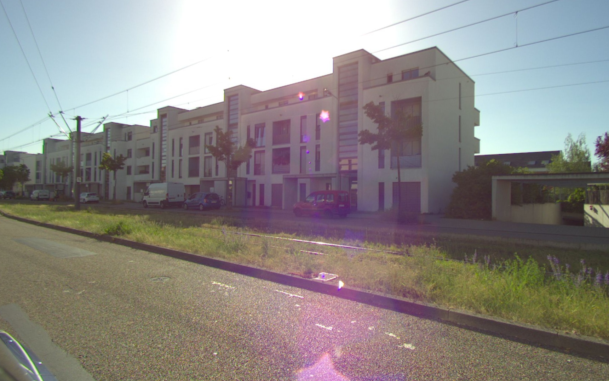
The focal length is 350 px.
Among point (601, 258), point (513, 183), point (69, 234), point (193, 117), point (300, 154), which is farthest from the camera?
point (193, 117)

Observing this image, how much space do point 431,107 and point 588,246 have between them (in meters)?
17.8

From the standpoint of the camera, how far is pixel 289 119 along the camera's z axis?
3435cm

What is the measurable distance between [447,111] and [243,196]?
2032 cm

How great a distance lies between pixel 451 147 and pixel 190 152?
31.7 meters

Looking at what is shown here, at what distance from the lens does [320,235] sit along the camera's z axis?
12.5m

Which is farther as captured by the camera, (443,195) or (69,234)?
(443,195)

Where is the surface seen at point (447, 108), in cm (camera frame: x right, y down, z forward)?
(1177, -650, 2867)

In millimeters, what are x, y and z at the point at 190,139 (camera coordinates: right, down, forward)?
(-14811, -6505, 46095)

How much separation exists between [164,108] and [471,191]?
4221 cm

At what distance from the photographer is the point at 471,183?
22.8m

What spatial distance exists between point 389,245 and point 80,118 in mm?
27665

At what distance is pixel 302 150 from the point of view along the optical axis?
33.3m

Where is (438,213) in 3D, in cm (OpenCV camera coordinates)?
(1016, 171, 2670)

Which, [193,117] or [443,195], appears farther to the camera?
[193,117]

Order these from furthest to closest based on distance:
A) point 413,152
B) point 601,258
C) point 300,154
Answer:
point 300,154 → point 413,152 → point 601,258

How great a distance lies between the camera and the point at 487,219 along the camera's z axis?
2069cm

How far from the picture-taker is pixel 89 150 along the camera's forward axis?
218ft

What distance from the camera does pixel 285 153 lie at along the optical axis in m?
34.5

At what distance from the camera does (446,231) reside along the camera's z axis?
14992mm

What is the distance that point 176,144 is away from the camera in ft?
157

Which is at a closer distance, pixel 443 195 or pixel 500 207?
pixel 500 207

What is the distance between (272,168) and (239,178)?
3.48 m
